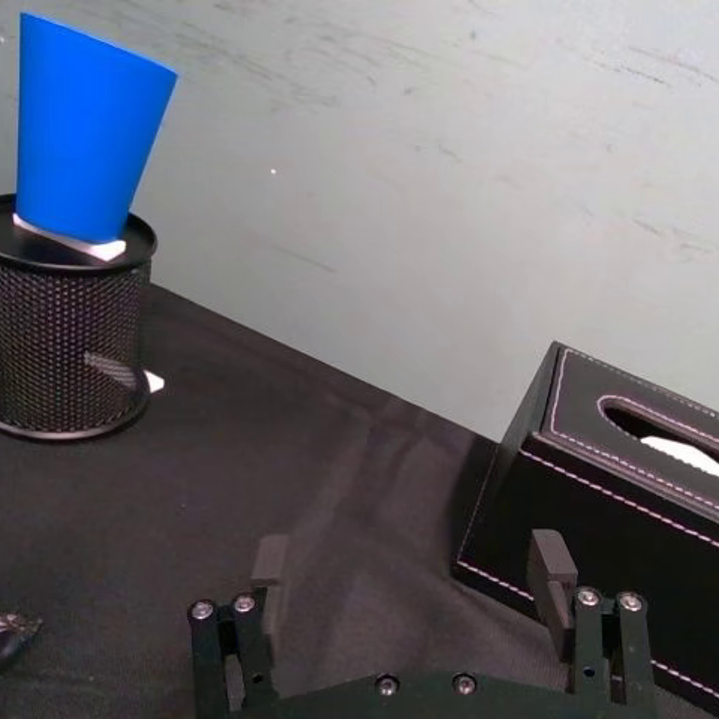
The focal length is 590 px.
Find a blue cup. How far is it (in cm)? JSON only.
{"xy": [95, 98], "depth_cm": 23.4}
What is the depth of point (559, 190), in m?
0.628
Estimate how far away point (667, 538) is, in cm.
25.3
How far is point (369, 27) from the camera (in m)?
0.624
